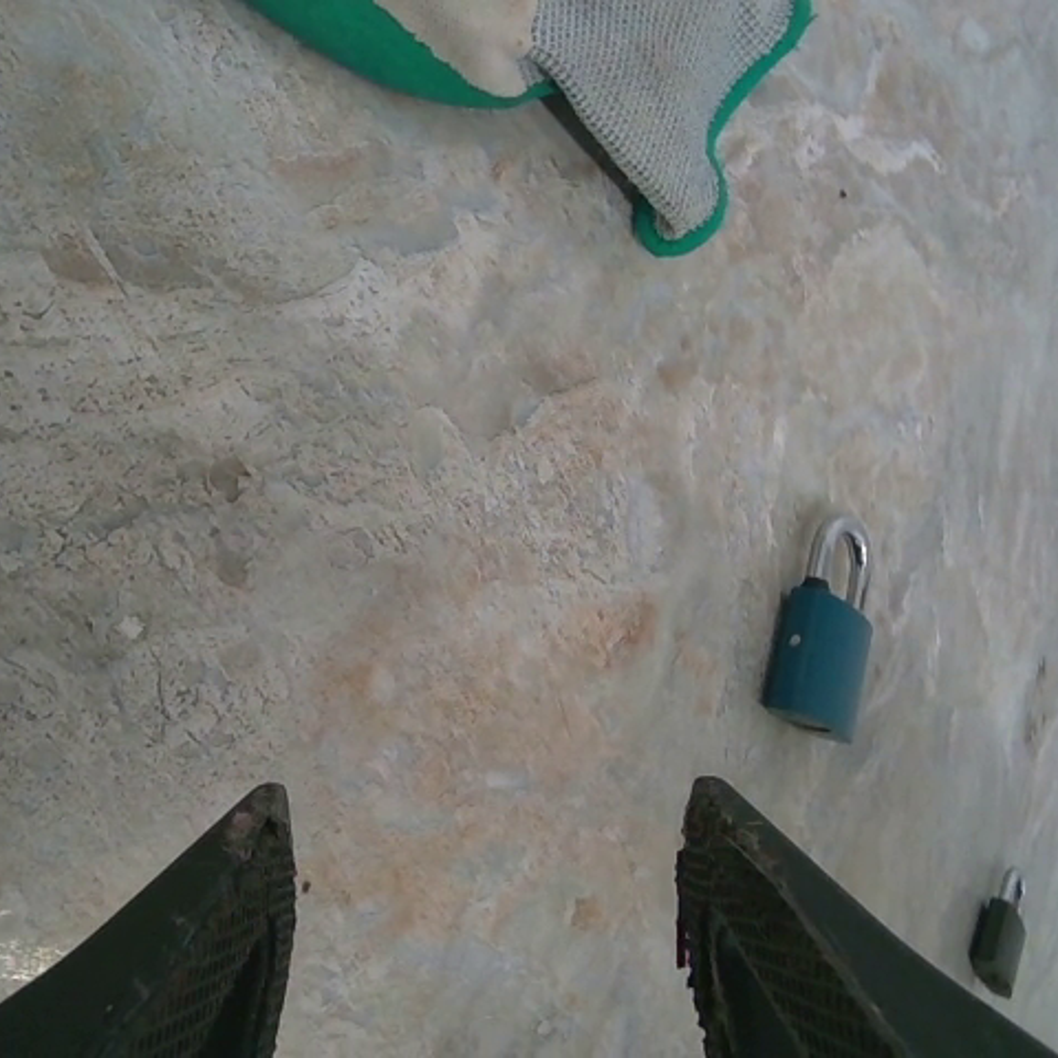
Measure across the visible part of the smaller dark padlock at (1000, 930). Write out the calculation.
True size ≈ 5.4 cm
Opposite edges: (987, 988), (1014, 870)
Apparent size = √((1014 − 987)² + (988 − 870)²) = 121 px
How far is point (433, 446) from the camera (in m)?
0.15
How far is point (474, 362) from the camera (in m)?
0.16
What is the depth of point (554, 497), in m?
0.17
